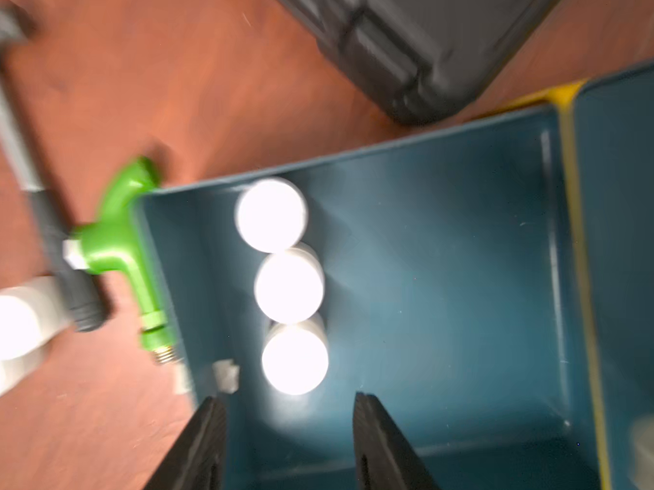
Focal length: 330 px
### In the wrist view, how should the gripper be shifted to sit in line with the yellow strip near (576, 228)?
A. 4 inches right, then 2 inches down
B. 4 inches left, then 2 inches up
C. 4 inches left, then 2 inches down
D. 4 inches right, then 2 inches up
D

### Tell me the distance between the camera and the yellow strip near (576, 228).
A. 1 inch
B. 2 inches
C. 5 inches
C

